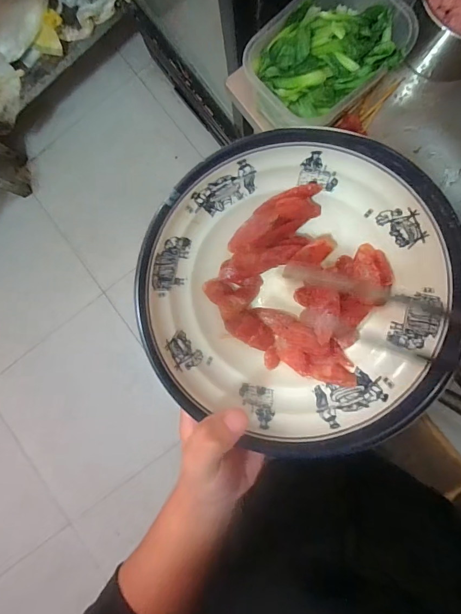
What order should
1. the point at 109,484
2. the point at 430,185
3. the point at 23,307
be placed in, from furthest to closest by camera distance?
1. the point at 109,484
2. the point at 23,307
3. the point at 430,185

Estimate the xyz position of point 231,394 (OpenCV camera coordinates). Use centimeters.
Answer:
(-0.1, 6.2, 28.0)

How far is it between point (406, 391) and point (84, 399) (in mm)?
1503

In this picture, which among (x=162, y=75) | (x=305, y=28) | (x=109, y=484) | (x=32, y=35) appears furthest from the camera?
(x=109, y=484)

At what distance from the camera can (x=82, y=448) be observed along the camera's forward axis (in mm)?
1566

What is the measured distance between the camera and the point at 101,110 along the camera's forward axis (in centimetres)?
132.6

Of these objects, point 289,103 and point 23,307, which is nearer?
point 289,103

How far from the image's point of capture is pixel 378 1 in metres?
0.429

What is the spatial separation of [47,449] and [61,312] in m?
0.561

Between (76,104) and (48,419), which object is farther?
(48,419)

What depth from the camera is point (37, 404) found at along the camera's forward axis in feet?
4.912

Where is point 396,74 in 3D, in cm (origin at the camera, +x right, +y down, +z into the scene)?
(23.5, -33.3, 51.2)

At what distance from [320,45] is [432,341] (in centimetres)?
38.3

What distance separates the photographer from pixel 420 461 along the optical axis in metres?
1.328

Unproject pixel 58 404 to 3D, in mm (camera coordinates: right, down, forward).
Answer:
(-706, 389, 1517)

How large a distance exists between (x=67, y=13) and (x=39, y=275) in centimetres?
92.0

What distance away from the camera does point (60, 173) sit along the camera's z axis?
1358 mm

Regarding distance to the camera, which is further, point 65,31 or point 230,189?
point 65,31

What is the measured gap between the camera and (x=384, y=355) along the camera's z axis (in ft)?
0.925

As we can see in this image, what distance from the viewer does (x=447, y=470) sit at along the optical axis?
130.4 cm

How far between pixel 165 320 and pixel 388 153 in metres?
0.181

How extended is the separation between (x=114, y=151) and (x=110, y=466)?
129.0 centimetres

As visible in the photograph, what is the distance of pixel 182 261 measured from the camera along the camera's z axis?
0.888 ft
